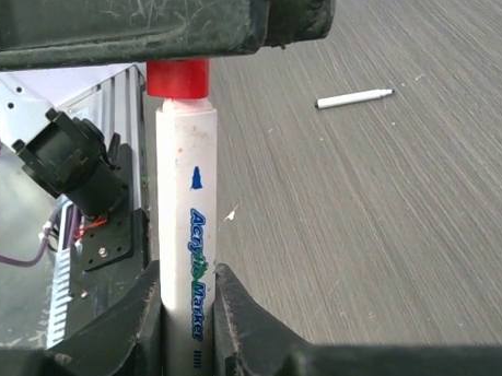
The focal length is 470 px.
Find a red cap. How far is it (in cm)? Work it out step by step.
Position in the image: (177, 79)
Edges: (147, 79), (209, 79)
Size in the image = 209 - 147 = 62 px
Real size: about 1.2 cm
Depth = focal length * real size / size in the image = 470 * 1.2 / 62 = 9.1 cm
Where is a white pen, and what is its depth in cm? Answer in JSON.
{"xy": [189, 262], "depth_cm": 10.4}
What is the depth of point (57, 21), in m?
0.091
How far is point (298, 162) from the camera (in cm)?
50.4
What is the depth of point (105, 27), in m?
0.084
